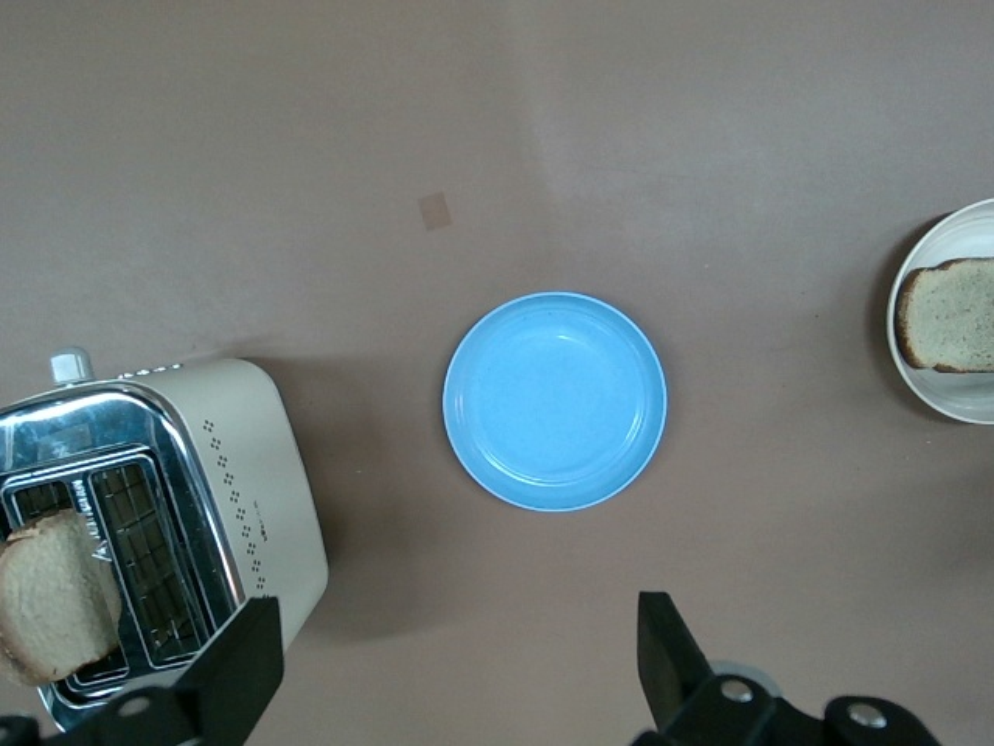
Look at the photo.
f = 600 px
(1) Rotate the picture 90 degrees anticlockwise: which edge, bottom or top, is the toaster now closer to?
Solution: Bottom.
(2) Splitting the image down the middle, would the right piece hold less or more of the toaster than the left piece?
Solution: Less.
